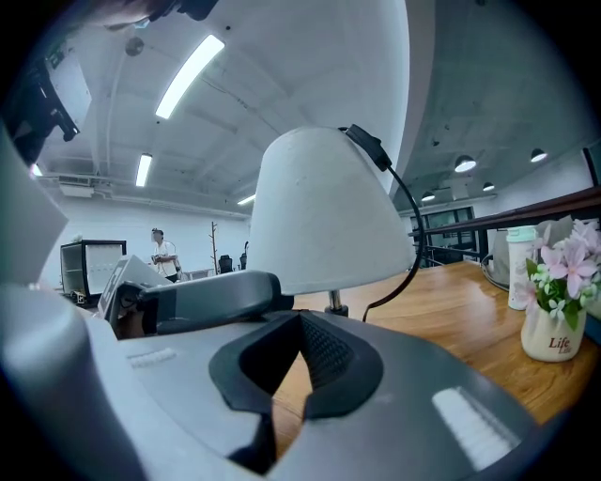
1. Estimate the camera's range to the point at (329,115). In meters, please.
2.317
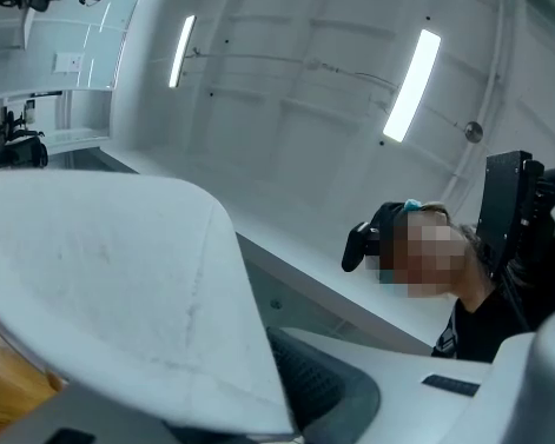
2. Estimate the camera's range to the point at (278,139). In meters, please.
2.541
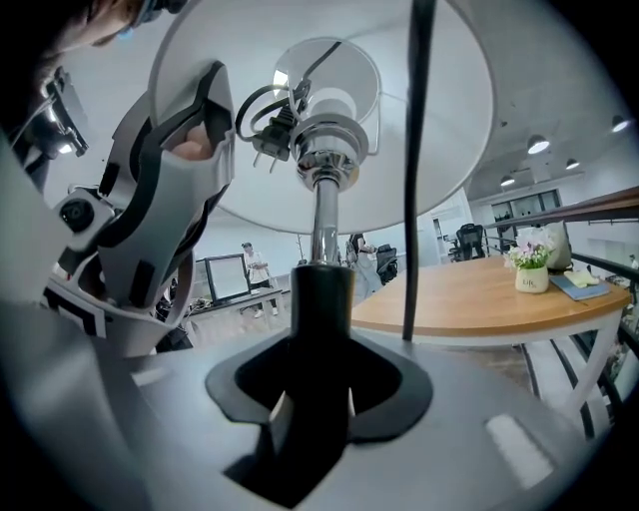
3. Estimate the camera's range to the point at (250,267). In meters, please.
2.993
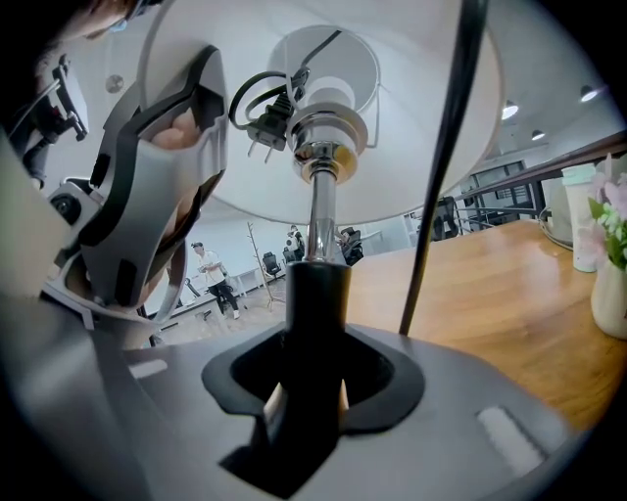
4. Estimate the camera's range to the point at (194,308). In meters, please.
1.043
